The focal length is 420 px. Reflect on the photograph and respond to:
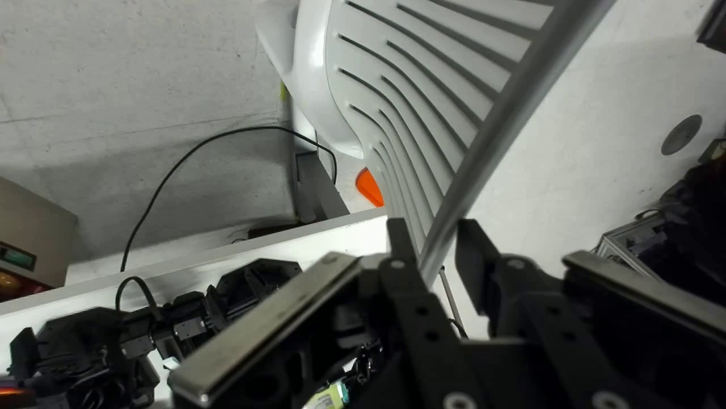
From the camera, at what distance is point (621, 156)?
6.345ft

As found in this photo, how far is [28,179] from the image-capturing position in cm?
103.7

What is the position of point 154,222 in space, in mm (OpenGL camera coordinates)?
(-621, -56, -1247)

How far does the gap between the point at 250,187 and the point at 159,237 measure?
31.8 centimetres

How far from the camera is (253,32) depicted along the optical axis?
40.25 inches

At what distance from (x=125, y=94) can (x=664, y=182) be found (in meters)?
2.518

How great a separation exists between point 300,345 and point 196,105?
1.100 meters

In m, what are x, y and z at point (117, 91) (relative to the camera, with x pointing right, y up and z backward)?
(-0.583, 0.268, -0.991)

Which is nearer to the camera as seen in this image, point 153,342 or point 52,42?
point 153,342

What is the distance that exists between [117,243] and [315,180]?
64.3 cm

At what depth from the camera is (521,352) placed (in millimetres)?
91

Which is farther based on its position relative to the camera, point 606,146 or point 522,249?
point 522,249

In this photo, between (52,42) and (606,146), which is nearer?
(52,42)

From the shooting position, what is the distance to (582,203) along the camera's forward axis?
2.079 metres

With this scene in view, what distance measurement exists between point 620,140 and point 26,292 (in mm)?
2182

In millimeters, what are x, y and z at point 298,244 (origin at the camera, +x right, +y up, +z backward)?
(-99, -62, -647)

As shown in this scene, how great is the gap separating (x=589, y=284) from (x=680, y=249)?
109.14 inches

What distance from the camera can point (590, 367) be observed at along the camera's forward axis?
0.078 m

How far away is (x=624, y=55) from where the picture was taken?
152.7 cm

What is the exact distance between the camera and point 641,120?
5.927ft

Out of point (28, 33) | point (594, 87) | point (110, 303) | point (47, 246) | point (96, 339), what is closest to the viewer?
point (96, 339)

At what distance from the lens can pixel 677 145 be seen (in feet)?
6.692

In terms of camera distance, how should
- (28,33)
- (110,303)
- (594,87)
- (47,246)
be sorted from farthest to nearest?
(594,87) > (47,246) > (28,33) > (110,303)
